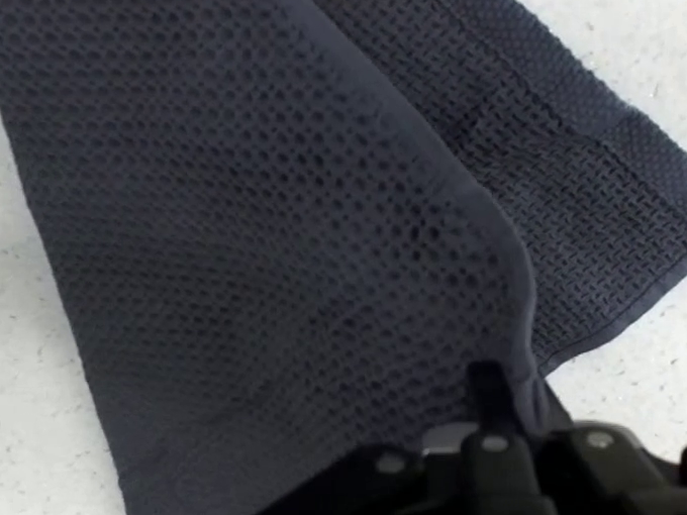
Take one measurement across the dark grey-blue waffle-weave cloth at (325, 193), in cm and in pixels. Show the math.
Physical size: about 21.8 cm
Opposite edges: (55, 278), (622, 101)
Size in pixels = sqrt((622 - 55)^2 + (278 - 101)^2) = 594 px
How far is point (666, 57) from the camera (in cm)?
25.9
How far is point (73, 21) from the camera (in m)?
0.236
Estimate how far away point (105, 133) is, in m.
0.246
